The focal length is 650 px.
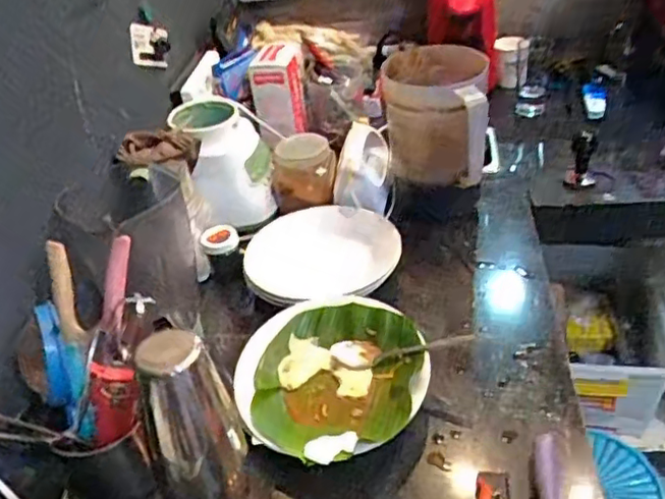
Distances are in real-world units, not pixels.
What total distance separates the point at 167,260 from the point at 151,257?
0.070 feet

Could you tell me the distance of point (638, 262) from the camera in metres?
1.567

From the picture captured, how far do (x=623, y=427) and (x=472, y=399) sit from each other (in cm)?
84.4

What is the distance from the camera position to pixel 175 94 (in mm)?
1113

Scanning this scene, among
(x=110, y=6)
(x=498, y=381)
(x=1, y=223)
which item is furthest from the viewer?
(x=110, y=6)

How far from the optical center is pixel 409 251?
1077mm

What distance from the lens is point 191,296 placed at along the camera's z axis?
0.880 m

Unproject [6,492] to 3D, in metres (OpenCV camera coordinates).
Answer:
(-0.306, 0.228, 0.609)

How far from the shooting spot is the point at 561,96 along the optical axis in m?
1.384

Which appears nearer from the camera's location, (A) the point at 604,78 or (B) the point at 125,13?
(B) the point at 125,13

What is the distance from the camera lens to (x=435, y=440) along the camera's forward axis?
0.740m

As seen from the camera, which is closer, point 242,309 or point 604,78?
point 242,309

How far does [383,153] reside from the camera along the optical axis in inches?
44.83

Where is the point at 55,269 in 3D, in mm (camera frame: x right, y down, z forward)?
(-314, 23, 736)

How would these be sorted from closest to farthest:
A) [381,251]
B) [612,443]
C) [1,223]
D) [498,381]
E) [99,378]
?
1. [99,378]
2. [1,223]
3. [498,381]
4. [381,251]
5. [612,443]

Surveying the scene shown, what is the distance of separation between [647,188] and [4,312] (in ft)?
3.122

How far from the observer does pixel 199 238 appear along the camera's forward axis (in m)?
0.986

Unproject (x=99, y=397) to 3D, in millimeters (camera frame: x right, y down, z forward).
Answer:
(-236, 150, 656)

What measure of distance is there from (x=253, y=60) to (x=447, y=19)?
1.645 ft

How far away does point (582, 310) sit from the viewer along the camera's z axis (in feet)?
5.067

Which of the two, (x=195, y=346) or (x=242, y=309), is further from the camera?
(x=242, y=309)

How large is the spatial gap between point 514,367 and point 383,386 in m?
0.173

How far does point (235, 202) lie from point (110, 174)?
0.222 metres
